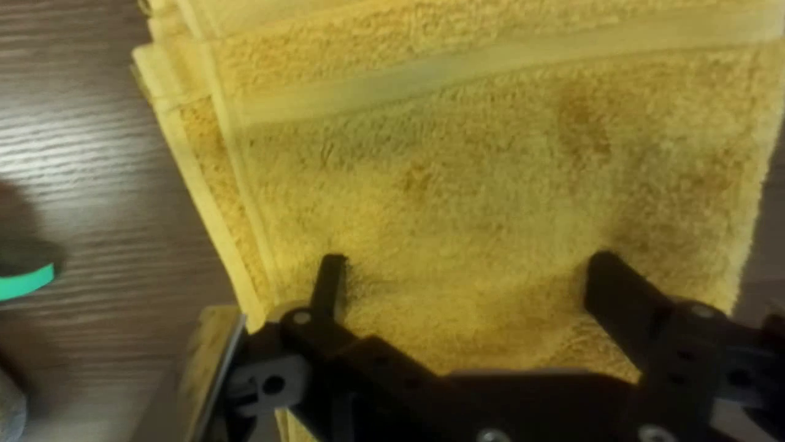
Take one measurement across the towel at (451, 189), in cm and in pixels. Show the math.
Actual size ≈ 18.8 cm
Endpoints: (189, 189), (760, 189)
Apparent size = 760 − 189 = 571 px
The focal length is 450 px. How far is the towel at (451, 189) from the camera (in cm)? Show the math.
Distance = focal length × actual size / apparent size = 450 × 18.8 / 571 = 14.8 cm
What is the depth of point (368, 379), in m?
0.09
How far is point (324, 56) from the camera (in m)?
0.14
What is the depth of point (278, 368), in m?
0.11
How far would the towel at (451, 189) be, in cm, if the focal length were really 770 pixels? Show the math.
Distance = focal length × actual size / apparent size = 770 × 18.8 / 571 = 25.4 cm
